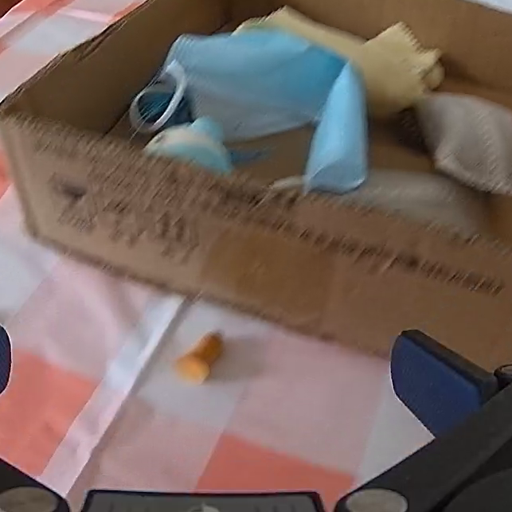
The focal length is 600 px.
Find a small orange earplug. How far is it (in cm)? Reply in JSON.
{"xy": [193, 365], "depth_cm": 23.5}
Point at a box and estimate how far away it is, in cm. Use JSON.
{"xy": [318, 264], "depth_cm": 21.9}
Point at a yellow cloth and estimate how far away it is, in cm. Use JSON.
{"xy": [397, 70], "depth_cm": 32.2}
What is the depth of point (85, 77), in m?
0.303
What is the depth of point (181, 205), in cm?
23.0
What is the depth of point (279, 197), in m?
0.206
